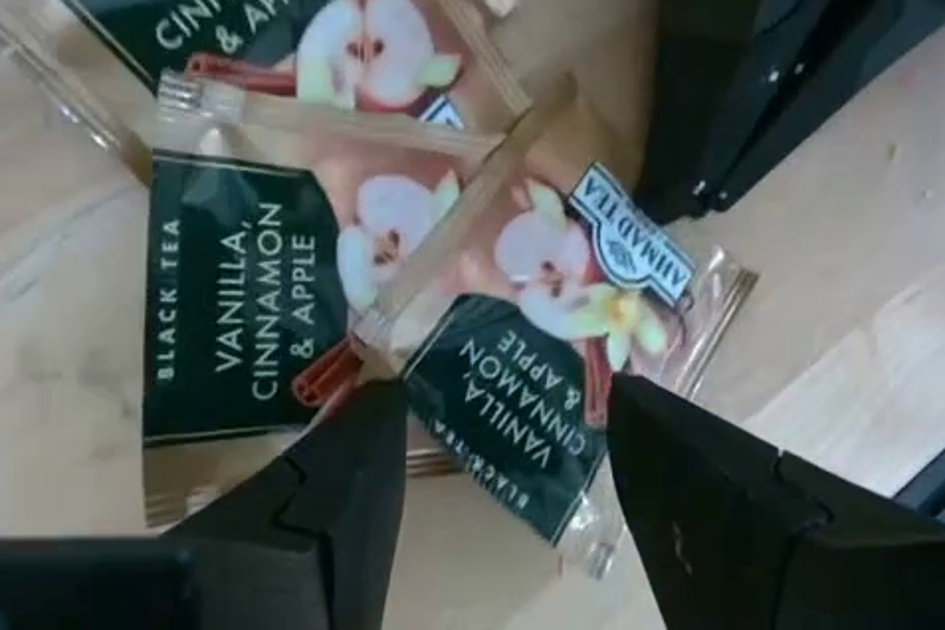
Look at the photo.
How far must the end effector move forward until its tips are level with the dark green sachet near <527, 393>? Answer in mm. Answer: 6 mm.
